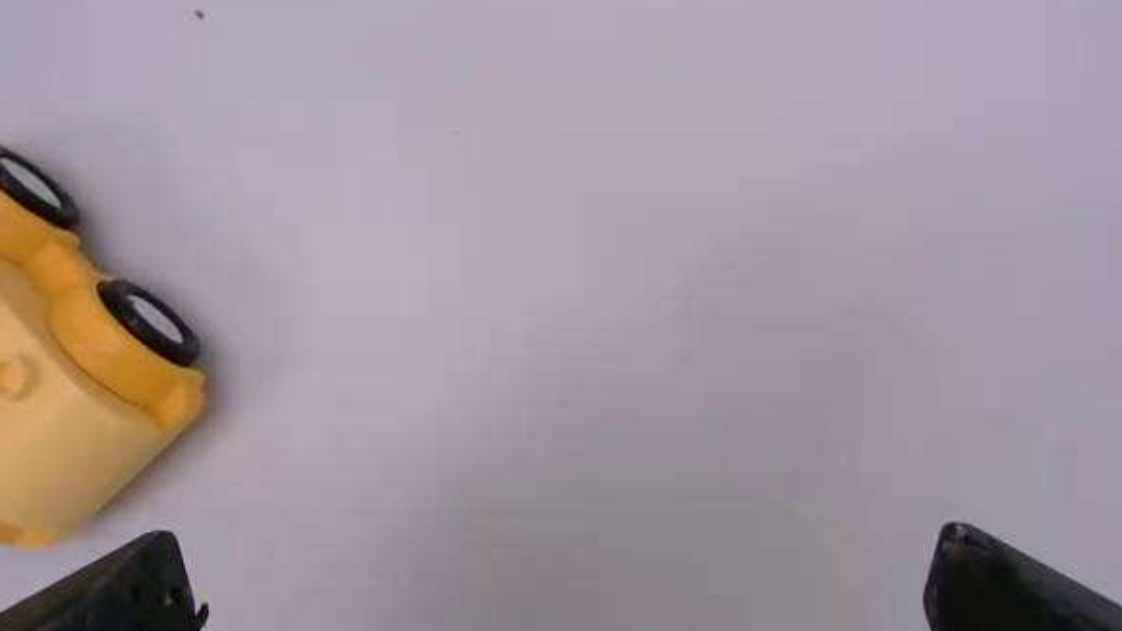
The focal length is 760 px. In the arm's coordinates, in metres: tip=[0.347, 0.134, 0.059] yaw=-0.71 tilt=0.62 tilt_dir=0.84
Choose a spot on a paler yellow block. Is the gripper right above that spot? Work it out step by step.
Paler yellow block: pixel (70, 381)
Spot straight below the gripper: (557, 497)
Offset right in the image ≈ -0.101 m
Offset up in the image ≈ 0.028 m
Image right, in the arm's axes = (cos(yaw), sin(yaw)) = (cos(-0.71), sin(-0.71)) = (0.758, -0.652)
Image up, in the arm's axes = (-sin(yaw), cos(yaw)) = (0.652, 0.758)
Move = offset right * image right + offset up * image up = -0.101 * (0.758, -0.652) + 0.028 * (0.652, 0.758) = (-0.058, 0.087) m
Target = tip + move = (0.347, 0.134) + (-0.058, 0.087) = (0.289, 0.221) m
Distance to move = sqrt((-0.058)^2 + 0.087^2) = 0.105 m
Lined up (within 0.02 m)? 0.105 >= 0.02, so no
